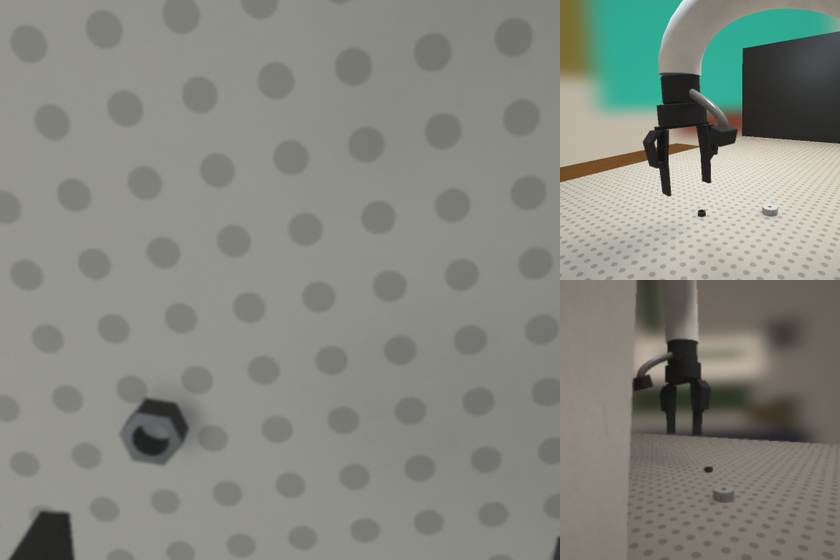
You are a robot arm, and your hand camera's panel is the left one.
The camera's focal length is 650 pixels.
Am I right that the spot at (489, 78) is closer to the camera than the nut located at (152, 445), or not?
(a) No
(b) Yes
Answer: (b) Yes
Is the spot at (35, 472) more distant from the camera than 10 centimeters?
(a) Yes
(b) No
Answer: (a) Yes
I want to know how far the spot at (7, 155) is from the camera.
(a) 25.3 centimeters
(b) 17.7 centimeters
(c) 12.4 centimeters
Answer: (b) 17.7 centimeters
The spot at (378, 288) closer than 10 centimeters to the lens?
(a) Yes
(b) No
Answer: (b) No
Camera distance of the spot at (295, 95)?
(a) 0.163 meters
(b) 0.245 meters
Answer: (a) 0.163 meters
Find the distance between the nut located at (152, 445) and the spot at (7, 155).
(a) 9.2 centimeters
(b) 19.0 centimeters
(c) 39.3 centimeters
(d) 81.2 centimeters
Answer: (a) 9.2 centimeters
